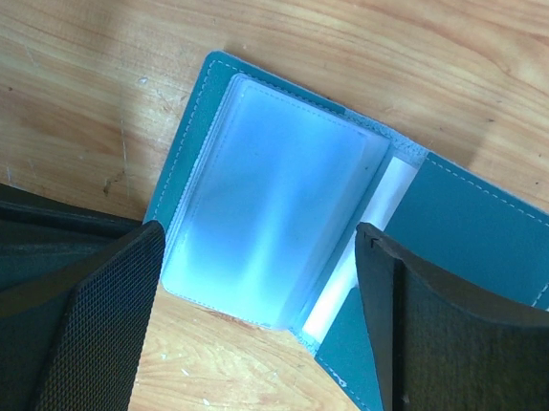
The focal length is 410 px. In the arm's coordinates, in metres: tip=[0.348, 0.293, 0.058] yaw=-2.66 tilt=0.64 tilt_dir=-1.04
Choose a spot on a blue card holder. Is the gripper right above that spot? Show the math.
Blue card holder: at (286, 167)
Spot straight below the gripper: (261, 220)
Offset right in the picture ≈ 0.009 m
Offset up in the picture ≈ 0.022 m
Picture right, in the arm's axes = (cos(yaw), sin(yaw)) = (cos(-2.66), sin(-2.66)) = (-0.886, -0.463)
Picture up, in the arm's axes = (-sin(yaw), cos(yaw)) = (0.463, -0.886)
Move = offset right · picture right + offset up · picture up = 0.009 · (-0.886, -0.463) + 0.022 · (0.463, -0.886) = (0.002, -0.024) m
New position = tip + move = (0.348, 0.293) + (0.002, -0.024) = (0.350, 0.269) m
Length of the move = √(0.002² + (-0.024)²) = 0.024 m
Lined up (within 0.02 m)? 0.024 ≥ 0.02, so no
